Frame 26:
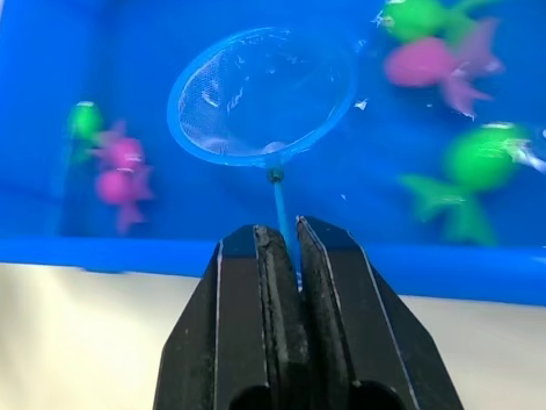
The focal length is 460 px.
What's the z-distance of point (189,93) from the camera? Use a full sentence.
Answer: From the lens, point (189,93) is about 17.9 centimeters away.
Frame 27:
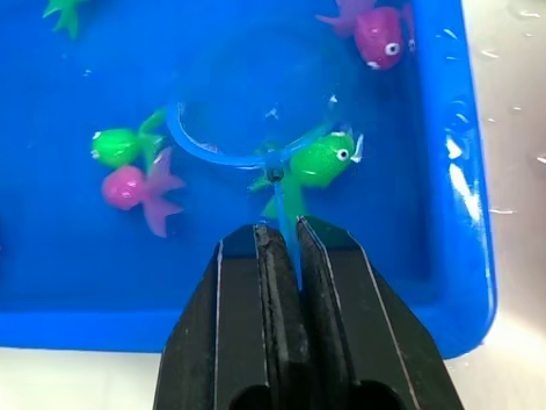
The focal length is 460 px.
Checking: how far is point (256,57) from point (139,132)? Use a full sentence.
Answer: From point (256,57) to point (139,132) it is 5.9 centimeters.
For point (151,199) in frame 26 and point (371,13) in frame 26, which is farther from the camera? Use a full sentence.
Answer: Between point (151,199) in frame 26 and point (371,13) in frame 26, the greater distance from the camera belongs to point (151,199) in frame 26.
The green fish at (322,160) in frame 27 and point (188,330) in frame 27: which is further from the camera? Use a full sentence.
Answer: For the green fish at (322,160) in frame 27 versus point (188,330) in frame 27, the deeper object is the green fish at (322,160) in frame 27.
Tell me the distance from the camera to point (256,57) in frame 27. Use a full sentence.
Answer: The picture puts point (256,57) in frame 27 at a depth of 17.3 centimeters.
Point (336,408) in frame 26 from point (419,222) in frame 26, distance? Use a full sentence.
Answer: Point (336,408) in frame 26 and point (419,222) in frame 26 sit about 10.9 centimeters from each other.
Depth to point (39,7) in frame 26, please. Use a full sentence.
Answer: From the lens, point (39,7) in frame 26 is about 24.3 centimeters away.
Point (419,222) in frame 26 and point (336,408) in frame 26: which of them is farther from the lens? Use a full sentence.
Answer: For point (419,222) in frame 26 versus point (336,408) in frame 26, the deeper object is point (419,222) in frame 26.
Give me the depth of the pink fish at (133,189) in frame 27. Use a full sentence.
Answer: The z-distance from the camera to the pink fish at (133,189) in frame 27 is 18.0 centimeters.
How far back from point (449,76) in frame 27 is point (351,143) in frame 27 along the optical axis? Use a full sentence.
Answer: The additional distance from the camera to point (351,143) in frame 27, beyond point (449,76) in frame 27, is 4.0 centimeters.
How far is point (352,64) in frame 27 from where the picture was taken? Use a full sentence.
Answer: Point (352,64) in frame 27 sits 16.4 centimeters from the camera.
